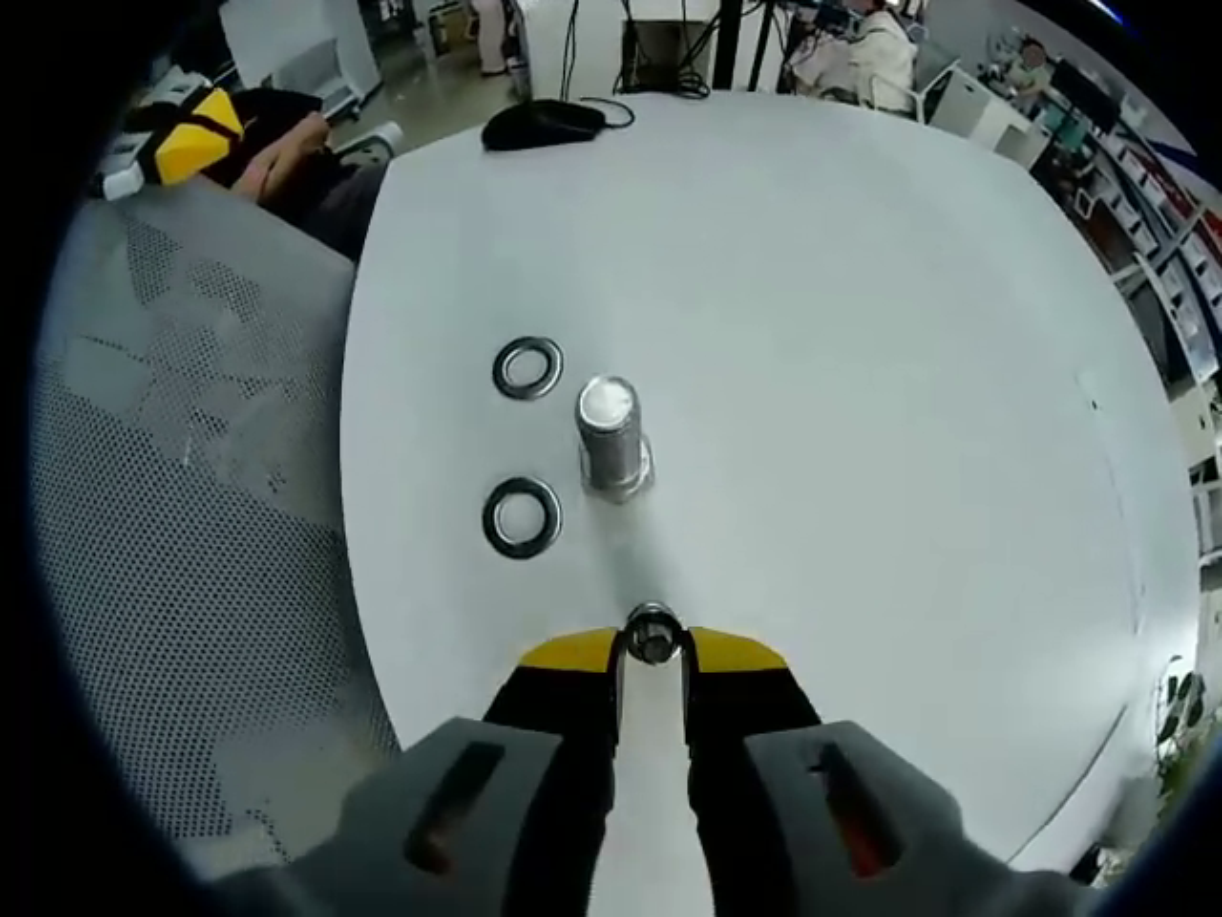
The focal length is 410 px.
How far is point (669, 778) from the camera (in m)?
0.132
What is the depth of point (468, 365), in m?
0.194
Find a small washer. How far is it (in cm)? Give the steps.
Position in the image: (531, 488)
Endpoints: (522, 478), (522, 558)
Apparent span = 558 − 478 = 80 px
True span ≈ 3.5 cm
Distance = focal length × true span / apparent span = 410 × 3.5 / 80 = 17.9 cm
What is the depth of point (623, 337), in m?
0.198
